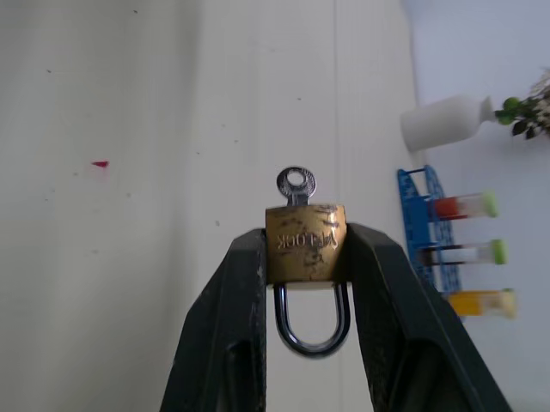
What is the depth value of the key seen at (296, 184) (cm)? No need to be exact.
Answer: 10
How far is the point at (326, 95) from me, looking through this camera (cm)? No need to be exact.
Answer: 35
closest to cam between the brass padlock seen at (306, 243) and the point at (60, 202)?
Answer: brass padlock seen at (306, 243)
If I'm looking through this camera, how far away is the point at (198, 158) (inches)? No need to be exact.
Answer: 8
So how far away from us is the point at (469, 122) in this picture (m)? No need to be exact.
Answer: 0.56
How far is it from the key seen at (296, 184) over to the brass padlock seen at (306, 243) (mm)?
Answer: 22
